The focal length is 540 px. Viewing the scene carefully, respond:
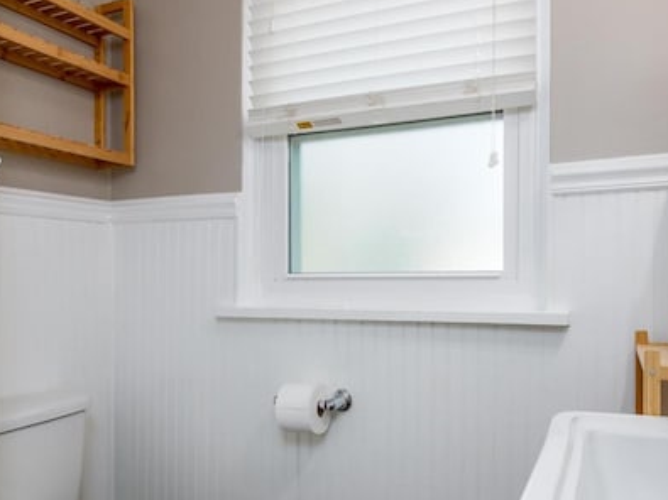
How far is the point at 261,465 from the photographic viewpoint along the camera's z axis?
62.2 inches

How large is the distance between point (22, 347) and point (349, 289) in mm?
940

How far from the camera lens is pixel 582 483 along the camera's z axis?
0.64 metres

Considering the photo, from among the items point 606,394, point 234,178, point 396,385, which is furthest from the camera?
point 234,178

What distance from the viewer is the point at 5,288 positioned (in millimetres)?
1605

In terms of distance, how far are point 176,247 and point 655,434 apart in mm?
1435

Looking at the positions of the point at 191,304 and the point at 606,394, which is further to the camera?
the point at 191,304

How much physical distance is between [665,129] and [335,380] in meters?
1.02

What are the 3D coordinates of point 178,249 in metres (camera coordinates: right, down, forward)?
(-0.48, 0.00, 1.77)

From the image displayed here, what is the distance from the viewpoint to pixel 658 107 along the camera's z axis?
1151 mm

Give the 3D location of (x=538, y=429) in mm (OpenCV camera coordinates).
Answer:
(487, 429, 1215)

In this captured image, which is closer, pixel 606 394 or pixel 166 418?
pixel 606 394

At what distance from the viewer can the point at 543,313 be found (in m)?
1.21

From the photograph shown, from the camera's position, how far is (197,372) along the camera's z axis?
1.72 m

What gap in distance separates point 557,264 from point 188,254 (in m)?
1.10

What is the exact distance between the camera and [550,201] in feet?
4.11

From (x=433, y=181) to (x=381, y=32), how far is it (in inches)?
16.7

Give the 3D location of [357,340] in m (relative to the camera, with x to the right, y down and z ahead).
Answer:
(0.07, 0.25, 1.47)

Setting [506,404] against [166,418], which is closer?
[506,404]

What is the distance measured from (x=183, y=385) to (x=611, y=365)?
125 cm

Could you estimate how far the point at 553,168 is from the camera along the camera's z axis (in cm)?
125

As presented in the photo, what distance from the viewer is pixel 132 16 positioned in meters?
1.88

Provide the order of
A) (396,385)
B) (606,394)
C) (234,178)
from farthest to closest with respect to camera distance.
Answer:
(234,178) → (396,385) → (606,394)
